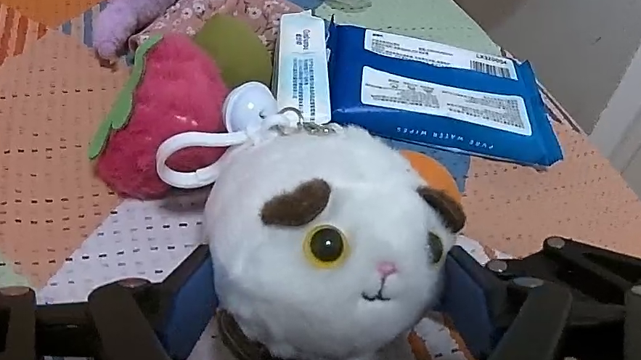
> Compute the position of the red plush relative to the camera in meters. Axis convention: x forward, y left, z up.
(0.190, 0.052, 0.013)
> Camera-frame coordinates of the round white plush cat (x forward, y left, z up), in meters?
(0.128, -0.001, -0.026)
